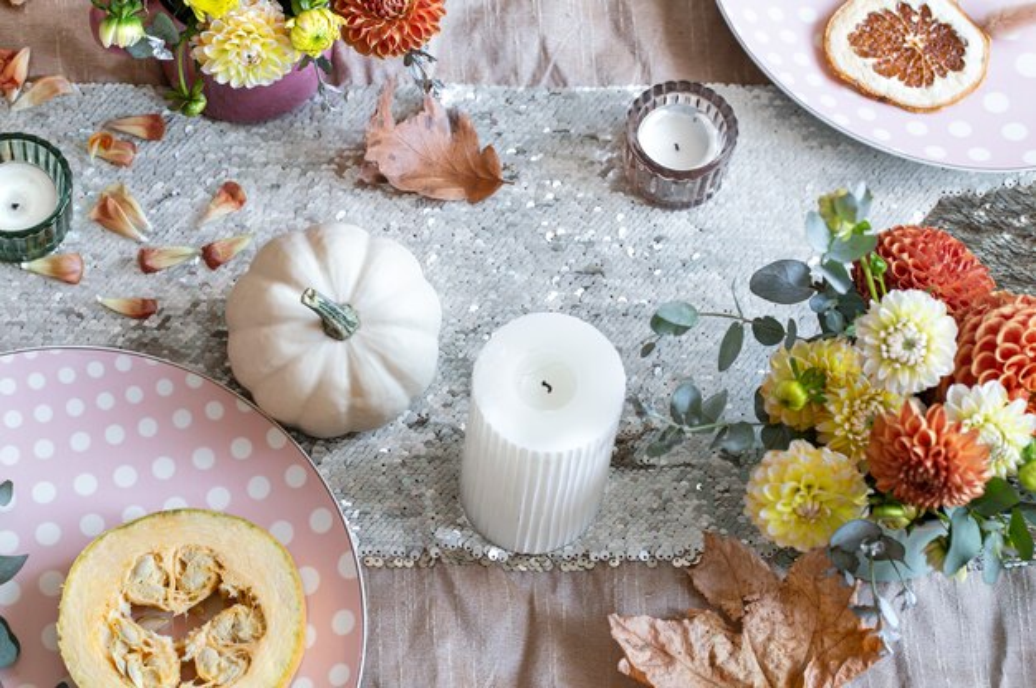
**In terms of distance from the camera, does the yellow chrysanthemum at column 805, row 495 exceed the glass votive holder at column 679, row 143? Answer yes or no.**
no

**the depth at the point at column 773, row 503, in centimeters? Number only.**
100.1

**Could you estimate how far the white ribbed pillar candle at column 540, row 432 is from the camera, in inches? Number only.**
39.7

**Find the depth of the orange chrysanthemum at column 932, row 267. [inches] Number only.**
39.9

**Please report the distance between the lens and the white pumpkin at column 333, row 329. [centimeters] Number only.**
104.2

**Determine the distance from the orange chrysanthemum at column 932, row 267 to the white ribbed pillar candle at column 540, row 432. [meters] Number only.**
0.191

